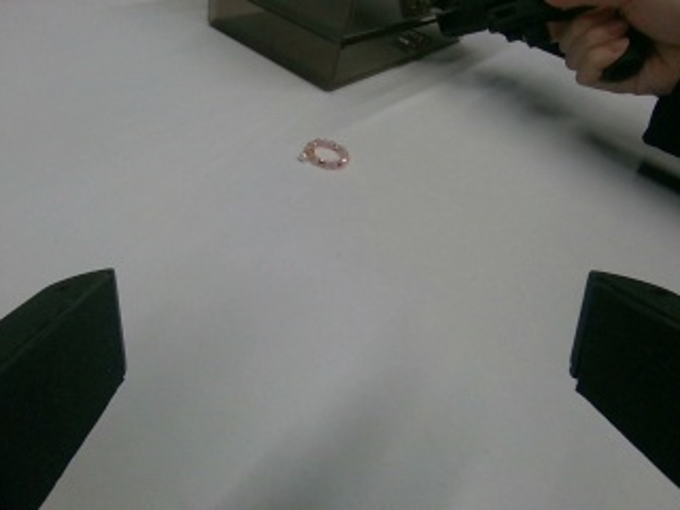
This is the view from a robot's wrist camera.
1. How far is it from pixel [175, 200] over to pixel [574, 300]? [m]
0.211 m.
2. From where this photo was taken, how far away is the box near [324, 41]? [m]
0.321 m.
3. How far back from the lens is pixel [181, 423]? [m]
0.151 m.
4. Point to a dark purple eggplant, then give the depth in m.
I can't find the dark purple eggplant in this picture.
